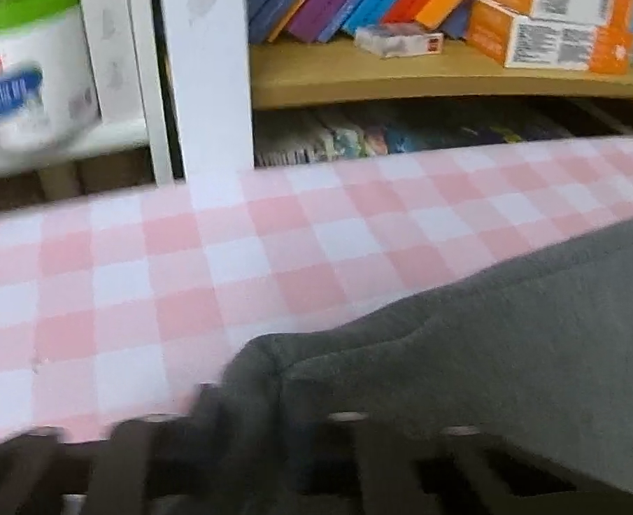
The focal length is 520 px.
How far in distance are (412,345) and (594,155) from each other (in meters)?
0.25

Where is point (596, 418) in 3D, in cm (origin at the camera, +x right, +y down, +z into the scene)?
(10.2, 5.6, 16.2)

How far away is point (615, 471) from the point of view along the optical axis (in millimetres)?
148

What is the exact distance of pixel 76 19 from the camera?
0.26 metres

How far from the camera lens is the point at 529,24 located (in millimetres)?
310

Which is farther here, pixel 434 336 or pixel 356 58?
pixel 356 58

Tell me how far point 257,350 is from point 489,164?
200 mm

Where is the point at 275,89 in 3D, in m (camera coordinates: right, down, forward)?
(-0.021, -0.094, 0.283)

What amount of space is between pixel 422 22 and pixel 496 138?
133 millimetres

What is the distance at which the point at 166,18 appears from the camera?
0.22 meters

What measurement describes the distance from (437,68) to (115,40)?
0.20 metres

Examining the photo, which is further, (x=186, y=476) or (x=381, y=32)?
(x=381, y=32)

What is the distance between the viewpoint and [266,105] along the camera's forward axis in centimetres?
28.6

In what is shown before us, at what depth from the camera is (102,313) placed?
0.646 ft

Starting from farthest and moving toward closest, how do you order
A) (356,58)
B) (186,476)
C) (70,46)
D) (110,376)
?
1. (356,58)
2. (70,46)
3. (110,376)
4. (186,476)

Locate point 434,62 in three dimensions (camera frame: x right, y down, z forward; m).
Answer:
(0.080, -0.128, 0.323)

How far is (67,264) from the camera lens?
21.7 cm

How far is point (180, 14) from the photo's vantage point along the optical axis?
8.53 inches

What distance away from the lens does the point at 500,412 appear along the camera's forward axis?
15.8 centimetres

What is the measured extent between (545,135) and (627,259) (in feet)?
0.89

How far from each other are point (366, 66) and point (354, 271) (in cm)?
15.1

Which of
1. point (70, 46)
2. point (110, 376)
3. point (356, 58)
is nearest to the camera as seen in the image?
point (110, 376)

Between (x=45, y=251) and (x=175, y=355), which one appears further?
(x=45, y=251)
